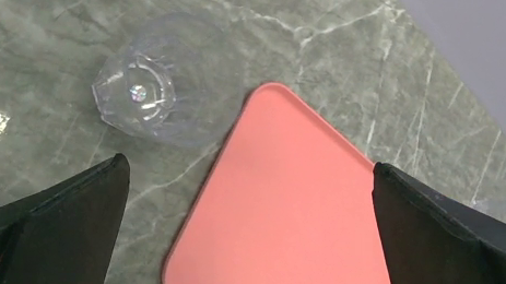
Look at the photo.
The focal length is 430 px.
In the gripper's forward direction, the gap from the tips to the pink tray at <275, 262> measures 0.074 m.
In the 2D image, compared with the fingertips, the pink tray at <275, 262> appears lower.
